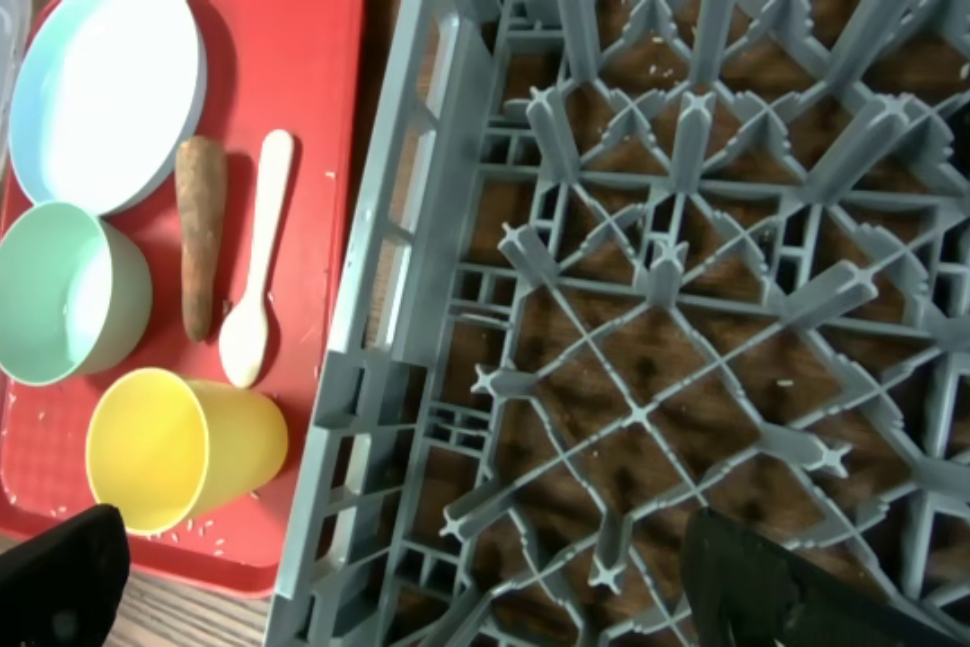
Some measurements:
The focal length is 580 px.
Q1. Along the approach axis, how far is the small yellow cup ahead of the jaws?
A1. About 19.6 cm, forward only.

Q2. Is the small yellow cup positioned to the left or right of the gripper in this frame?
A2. It's left for the small yellow cup.

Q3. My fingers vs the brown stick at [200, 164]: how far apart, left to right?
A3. 12.5 cm left, roughly.

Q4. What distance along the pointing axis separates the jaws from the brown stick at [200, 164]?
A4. About 28.5 cm along the axis.

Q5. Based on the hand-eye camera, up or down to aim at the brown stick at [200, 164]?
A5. Needs to go up.

